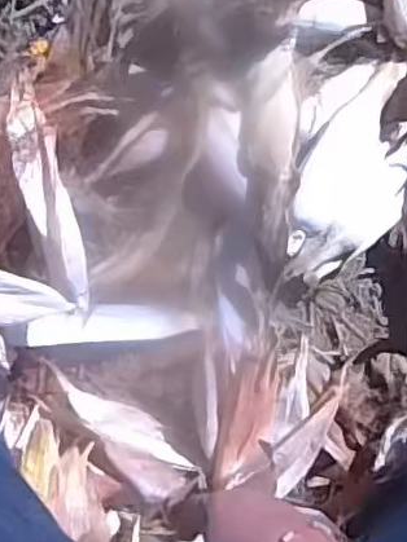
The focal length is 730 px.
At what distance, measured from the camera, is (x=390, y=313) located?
2.786ft

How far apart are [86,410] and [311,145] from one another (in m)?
0.37

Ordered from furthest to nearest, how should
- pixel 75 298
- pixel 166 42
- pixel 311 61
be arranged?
pixel 311 61
pixel 166 42
pixel 75 298

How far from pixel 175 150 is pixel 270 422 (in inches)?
12.15

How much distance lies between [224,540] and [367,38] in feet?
2.02

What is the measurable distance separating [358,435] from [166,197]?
0.34 meters

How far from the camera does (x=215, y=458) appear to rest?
2.527 feet

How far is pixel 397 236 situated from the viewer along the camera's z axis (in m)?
0.84

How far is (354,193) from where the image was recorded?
31.76 inches

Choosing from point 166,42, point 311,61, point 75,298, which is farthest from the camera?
point 311,61

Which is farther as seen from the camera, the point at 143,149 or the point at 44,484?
the point at 143,149

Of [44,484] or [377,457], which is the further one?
[377,457]

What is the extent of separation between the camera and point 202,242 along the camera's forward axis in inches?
32.12

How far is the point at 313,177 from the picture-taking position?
2.554ft

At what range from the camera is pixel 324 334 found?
2.820 ft

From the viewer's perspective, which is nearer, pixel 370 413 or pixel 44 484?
pixel 44 484

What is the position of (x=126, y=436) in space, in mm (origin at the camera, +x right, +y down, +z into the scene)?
(-79, 173, 769)

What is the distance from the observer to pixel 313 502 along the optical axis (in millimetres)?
821

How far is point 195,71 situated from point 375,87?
20.4 cm

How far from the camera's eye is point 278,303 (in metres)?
0.86

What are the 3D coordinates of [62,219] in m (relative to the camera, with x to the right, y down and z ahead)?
(-0.115, -0.043, 0.618)

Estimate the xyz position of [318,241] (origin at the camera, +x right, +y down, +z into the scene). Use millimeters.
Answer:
(129, -33, 810)

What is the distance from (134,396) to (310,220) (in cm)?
28.0
